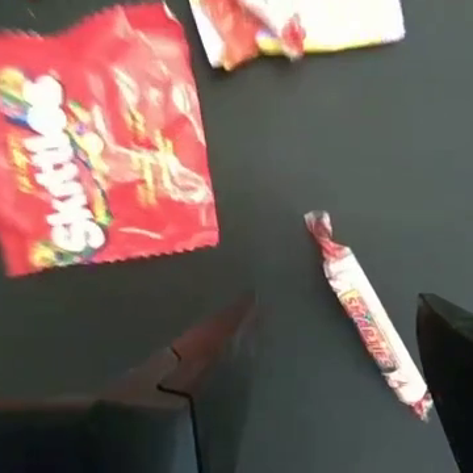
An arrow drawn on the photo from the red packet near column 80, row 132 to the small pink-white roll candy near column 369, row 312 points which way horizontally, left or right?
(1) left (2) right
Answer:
2
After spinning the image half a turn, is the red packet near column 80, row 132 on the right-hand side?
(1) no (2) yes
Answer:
2
